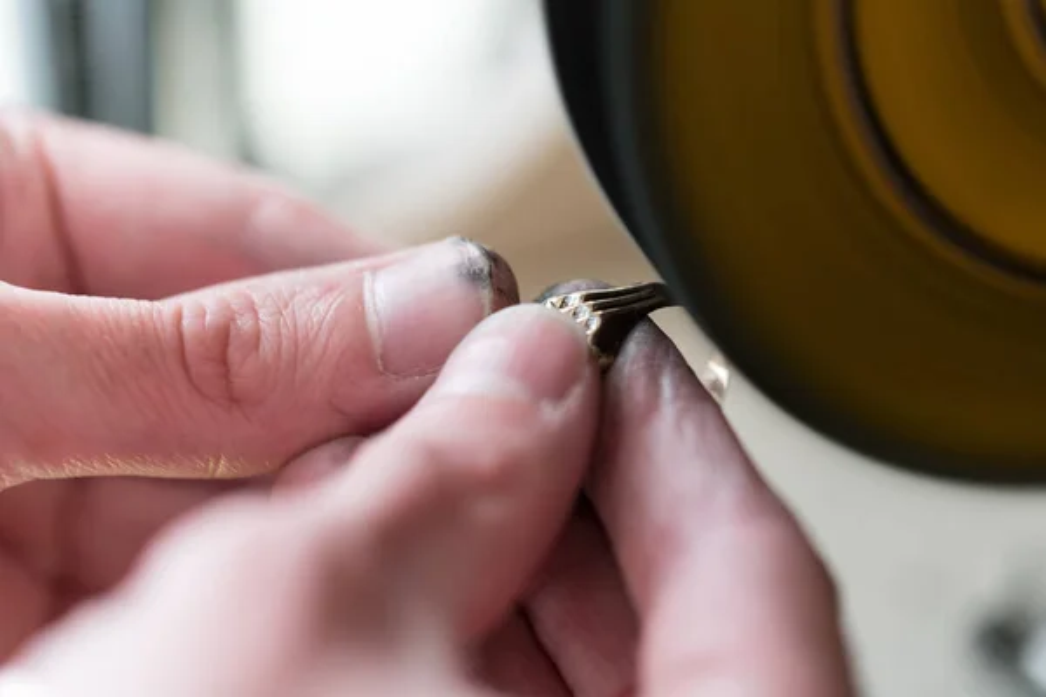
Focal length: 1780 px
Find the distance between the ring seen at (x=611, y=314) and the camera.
208 millimeters.
